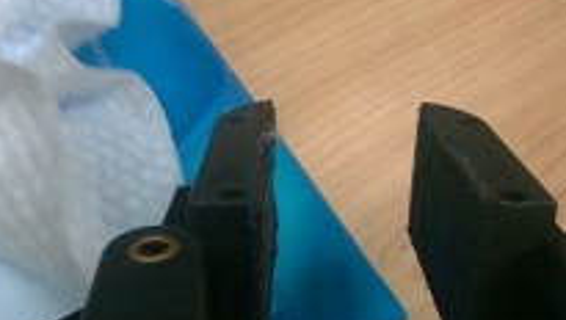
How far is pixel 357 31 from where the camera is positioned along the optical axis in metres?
0.235

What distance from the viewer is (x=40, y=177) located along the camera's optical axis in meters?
0.103

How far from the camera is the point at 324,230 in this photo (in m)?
0.135

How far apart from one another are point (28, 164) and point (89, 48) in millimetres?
45

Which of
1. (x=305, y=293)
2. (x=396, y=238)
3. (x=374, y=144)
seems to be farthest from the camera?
(x=374, y=144)

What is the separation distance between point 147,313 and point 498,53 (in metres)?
0.202

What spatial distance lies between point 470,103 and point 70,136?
151mm

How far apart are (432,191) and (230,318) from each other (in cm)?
3.8

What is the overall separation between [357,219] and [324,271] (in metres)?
0.061

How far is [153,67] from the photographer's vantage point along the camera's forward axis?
143 mm

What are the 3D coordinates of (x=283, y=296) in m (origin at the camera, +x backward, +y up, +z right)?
(-0.126, -0.028, 0.000)

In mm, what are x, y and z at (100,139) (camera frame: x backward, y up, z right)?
(-112, 4, -34)

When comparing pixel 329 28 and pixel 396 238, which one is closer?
pixel 396 238

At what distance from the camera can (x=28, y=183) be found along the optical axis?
0.102 metres

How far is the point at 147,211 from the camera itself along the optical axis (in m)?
0.107

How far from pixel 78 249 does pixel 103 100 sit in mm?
29

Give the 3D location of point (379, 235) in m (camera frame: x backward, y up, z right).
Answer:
(-0.185, -0.023, 0.030)

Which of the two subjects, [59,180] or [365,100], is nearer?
[59,180]

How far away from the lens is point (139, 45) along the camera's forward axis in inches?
5.69

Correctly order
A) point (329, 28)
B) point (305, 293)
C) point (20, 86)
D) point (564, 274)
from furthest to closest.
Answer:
point (329, 28), point (305, 293), point (20, 86), point (564, 274)

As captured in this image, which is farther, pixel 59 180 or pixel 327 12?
pixel 327 12

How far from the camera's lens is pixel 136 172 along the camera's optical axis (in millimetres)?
114

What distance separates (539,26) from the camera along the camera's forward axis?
238mm
